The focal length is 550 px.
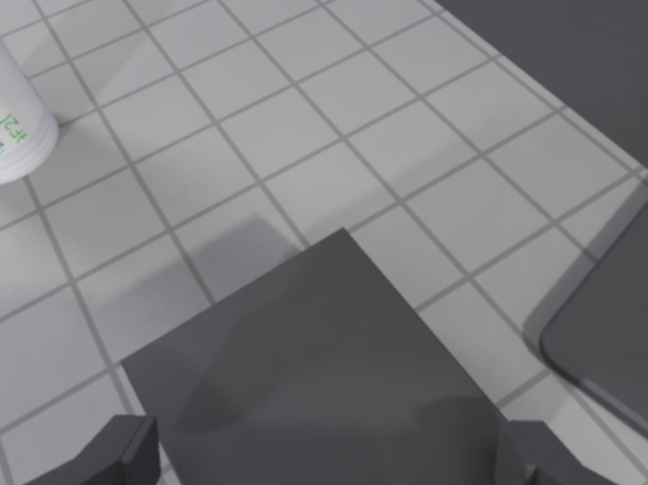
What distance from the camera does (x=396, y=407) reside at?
135mm

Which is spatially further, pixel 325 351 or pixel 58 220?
pixel 58 220

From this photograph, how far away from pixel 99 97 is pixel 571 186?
21.6cm

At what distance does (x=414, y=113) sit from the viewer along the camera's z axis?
0.246 m

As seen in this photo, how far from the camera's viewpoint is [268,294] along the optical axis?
15.4cm

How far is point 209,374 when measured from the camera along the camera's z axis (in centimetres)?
14.3

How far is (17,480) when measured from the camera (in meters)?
0.173

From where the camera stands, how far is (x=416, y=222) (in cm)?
21.5

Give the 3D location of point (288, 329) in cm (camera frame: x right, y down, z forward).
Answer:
(-1.0, 2.4, 14.8)

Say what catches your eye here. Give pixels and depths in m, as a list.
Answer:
- box (319, 410): 0.136 m

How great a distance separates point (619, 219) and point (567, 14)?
122mm

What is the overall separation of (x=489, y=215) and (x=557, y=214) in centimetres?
2.6

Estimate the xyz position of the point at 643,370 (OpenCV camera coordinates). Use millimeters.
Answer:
(99, 40, 170)

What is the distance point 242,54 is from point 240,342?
0.577ft

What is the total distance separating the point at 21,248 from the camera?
0.221 m

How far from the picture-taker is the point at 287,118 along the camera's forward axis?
0.249 meters
